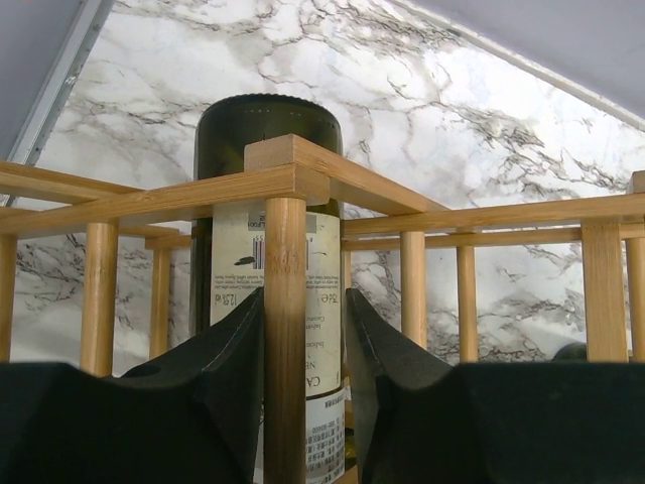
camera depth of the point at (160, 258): 31.5 centimeters
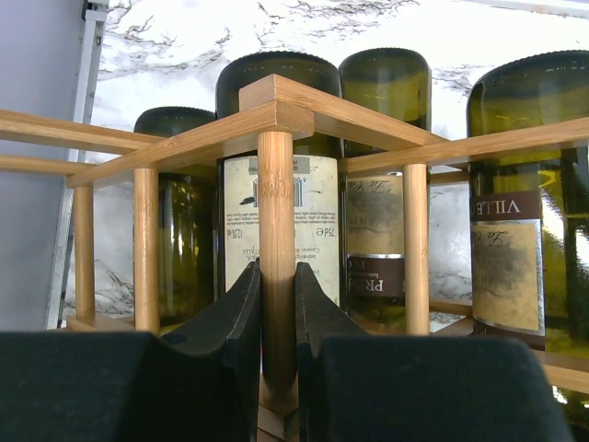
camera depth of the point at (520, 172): 17.9 centimeters
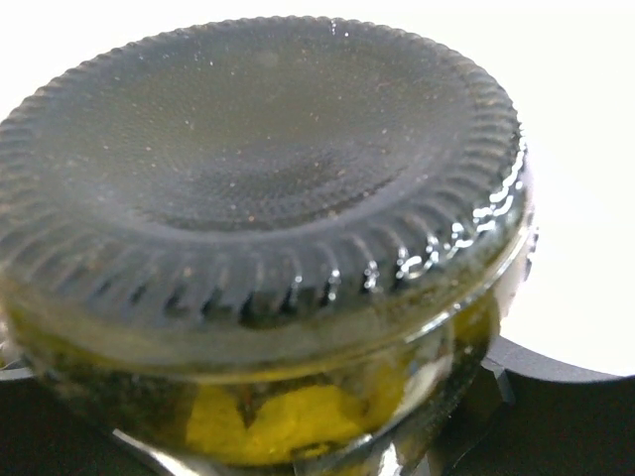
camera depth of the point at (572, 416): 5.0 centimeters
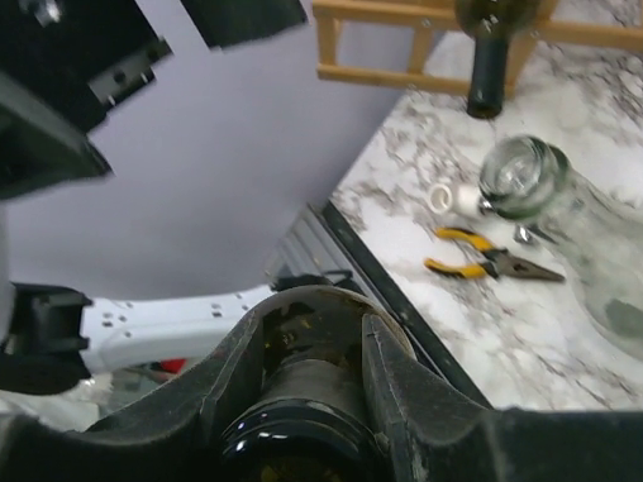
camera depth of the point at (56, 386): 46.9 centimeters
